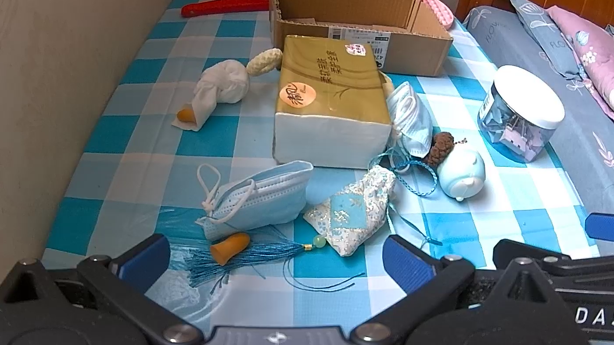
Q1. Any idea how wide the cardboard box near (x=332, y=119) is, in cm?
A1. 9.0 cm

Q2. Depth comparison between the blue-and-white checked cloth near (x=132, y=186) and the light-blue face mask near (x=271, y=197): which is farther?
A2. the blue-and-white checked cloth

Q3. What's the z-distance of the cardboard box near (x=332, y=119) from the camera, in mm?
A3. 250 mm

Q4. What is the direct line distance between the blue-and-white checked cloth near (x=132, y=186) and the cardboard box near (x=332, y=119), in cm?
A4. 18.4 cm

